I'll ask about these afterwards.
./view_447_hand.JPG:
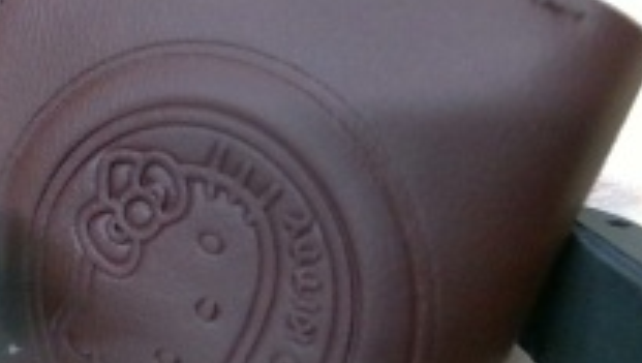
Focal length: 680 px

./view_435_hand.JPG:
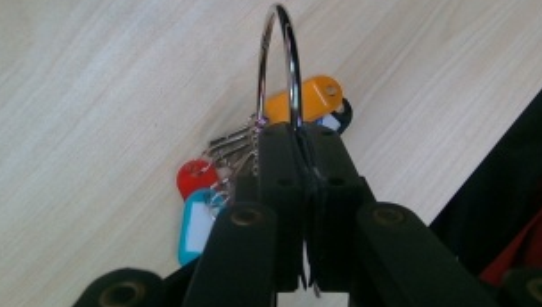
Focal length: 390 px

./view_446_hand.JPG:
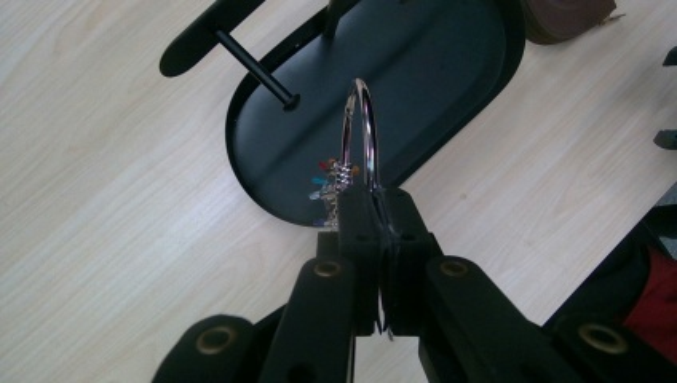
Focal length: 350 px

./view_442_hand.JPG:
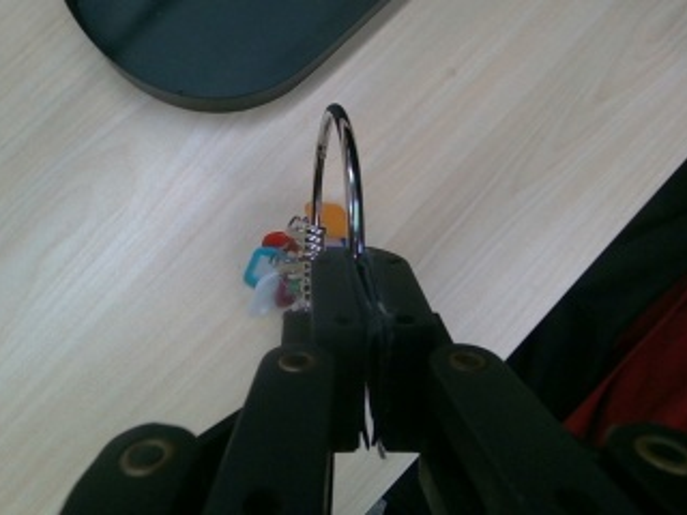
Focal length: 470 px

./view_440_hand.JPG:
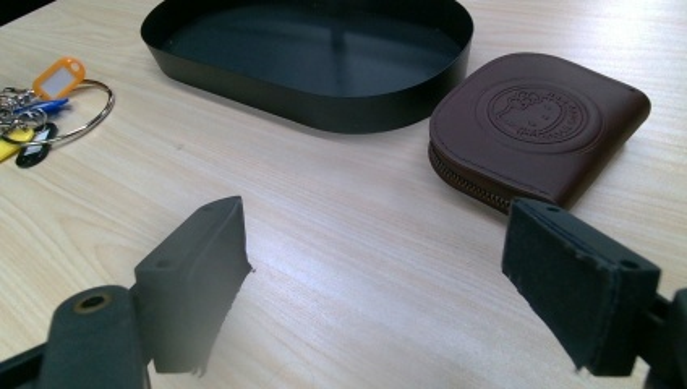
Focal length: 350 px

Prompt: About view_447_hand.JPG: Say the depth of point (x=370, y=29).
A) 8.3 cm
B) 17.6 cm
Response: A

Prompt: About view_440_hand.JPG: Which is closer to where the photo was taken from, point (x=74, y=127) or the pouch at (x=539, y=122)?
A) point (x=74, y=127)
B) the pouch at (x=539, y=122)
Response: B

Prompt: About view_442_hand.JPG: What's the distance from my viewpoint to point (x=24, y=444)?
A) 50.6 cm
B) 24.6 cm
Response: B

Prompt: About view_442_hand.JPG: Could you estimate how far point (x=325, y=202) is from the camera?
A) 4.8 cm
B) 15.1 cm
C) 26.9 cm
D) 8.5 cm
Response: C

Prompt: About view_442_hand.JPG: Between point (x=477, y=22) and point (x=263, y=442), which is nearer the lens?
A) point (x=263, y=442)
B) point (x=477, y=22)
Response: A

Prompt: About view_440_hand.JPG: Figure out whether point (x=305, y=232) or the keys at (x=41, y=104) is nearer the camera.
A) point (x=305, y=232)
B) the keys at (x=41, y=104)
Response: A

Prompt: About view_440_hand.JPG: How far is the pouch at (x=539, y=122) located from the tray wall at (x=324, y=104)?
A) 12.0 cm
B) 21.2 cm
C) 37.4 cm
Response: A

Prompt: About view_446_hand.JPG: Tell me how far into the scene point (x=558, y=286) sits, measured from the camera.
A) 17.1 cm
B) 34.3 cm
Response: B

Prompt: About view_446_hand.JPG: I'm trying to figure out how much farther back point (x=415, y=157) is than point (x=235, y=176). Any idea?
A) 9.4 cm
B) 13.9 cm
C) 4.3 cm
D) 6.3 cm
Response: C

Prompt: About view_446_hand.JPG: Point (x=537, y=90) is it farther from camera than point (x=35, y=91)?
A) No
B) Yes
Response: B

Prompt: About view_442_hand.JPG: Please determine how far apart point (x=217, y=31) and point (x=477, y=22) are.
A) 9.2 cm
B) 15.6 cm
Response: B

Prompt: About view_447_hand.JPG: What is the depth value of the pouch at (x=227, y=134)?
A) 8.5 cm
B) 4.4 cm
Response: A

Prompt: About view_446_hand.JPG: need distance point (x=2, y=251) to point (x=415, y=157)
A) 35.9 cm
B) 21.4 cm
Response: A

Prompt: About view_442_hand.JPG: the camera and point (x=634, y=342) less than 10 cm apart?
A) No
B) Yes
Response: A

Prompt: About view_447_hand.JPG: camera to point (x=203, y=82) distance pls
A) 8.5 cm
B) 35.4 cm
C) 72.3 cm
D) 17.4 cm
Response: A

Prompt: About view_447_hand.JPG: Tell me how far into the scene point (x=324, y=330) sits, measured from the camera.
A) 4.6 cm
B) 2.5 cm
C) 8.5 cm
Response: C

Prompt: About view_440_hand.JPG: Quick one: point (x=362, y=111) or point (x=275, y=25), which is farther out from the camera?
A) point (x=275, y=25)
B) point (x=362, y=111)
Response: A

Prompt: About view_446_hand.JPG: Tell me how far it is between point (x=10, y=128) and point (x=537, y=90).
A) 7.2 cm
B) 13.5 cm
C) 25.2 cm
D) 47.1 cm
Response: D

